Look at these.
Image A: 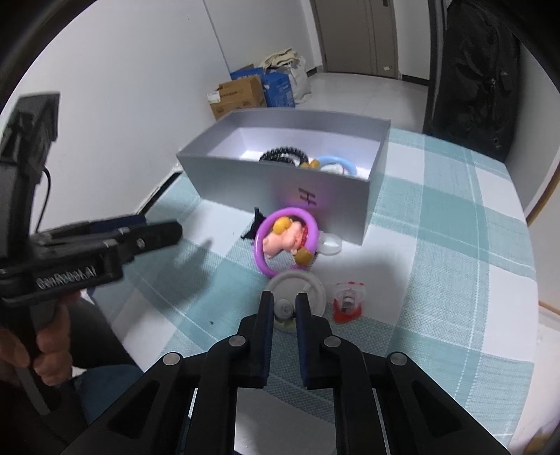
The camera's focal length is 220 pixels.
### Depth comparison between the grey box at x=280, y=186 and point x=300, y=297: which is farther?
the grey box at x=280, y=186

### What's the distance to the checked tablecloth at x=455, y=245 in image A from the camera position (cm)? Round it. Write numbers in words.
fourteen centimetres

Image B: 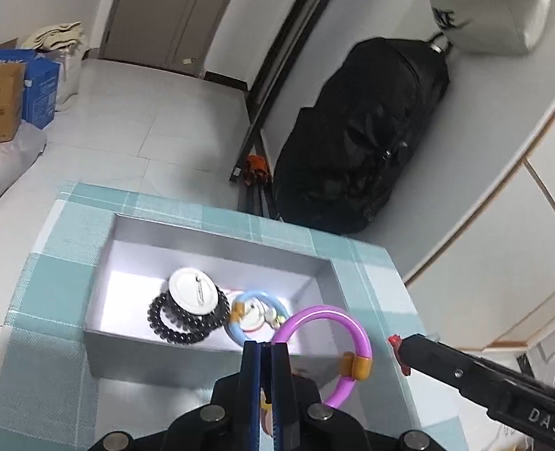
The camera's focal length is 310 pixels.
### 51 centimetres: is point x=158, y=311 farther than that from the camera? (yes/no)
no

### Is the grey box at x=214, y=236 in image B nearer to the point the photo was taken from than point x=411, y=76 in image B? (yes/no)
yes

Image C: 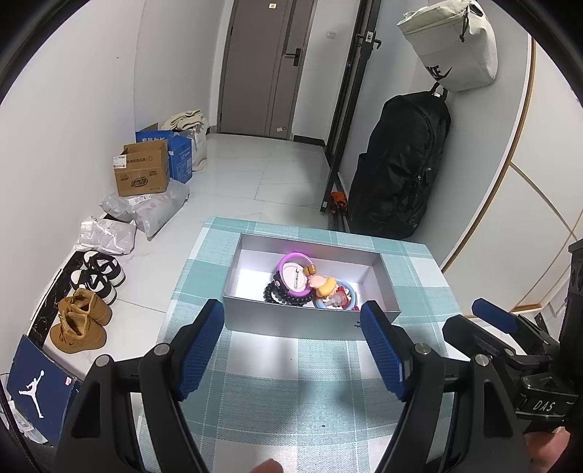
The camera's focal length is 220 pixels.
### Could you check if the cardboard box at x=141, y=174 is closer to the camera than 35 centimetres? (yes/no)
no

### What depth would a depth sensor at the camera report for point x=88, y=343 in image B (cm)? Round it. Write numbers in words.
thirteen centimetres

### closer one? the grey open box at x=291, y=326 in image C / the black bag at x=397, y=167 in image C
the grey open box

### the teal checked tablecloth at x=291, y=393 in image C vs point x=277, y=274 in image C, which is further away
point x=277, y=274 in image C

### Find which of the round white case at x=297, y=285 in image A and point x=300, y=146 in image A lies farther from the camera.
point x=300, y=146 in image A

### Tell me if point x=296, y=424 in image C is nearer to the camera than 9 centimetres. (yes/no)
no

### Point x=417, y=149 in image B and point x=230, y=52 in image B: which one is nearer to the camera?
point x=417, y=149 in image B

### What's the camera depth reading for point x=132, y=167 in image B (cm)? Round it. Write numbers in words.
one hundred four centimetres

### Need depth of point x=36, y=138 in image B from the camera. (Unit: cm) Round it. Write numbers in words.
eighty-one centimetres

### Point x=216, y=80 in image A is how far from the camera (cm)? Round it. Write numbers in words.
ninety-five centimetres

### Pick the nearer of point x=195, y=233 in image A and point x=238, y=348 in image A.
point x=238, y=348 in image A

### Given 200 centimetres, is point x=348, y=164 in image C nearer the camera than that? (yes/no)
yes

